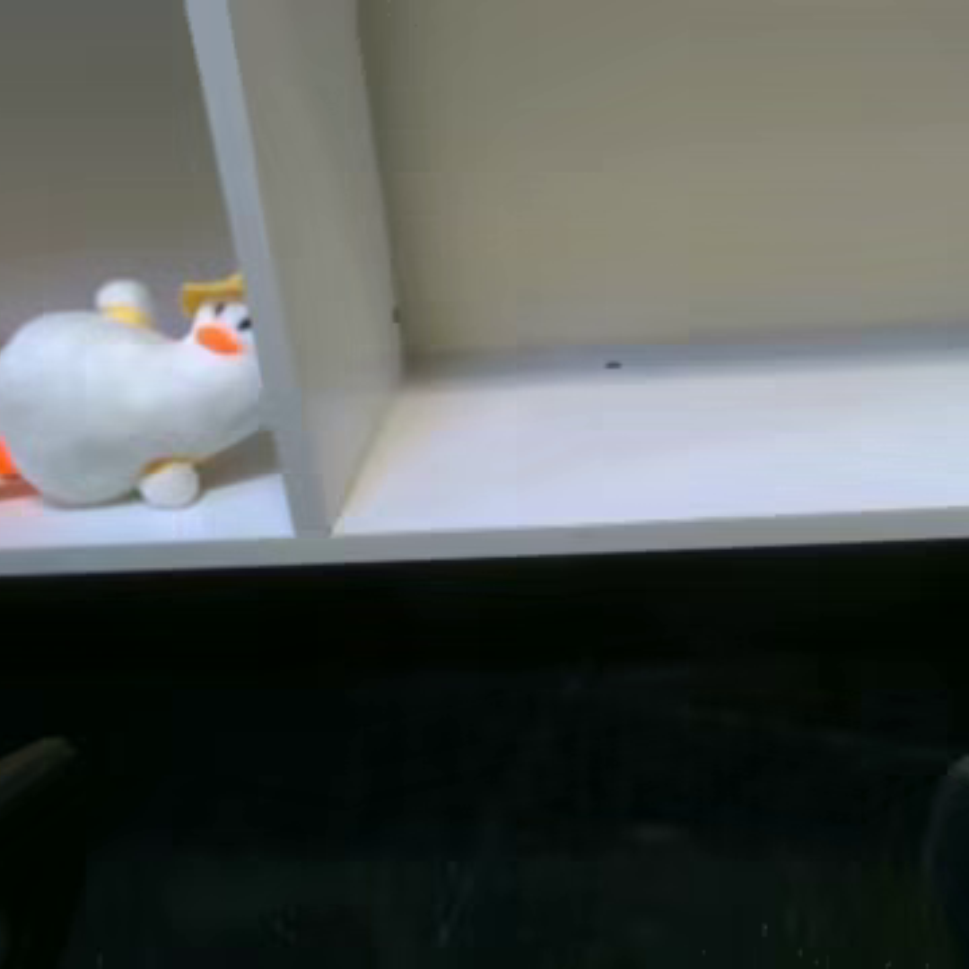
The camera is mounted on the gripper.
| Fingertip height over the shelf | 8.8 cm |
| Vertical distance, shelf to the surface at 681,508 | 0.0 cm |
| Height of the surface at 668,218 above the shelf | 6.4 cm |
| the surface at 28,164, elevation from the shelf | 11.5 cm |
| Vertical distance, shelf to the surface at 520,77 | 13.4 cm |
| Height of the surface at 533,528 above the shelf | 0.0 cm |
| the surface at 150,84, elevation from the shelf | 14.5 cm |
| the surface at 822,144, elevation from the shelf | 9.4 cm |
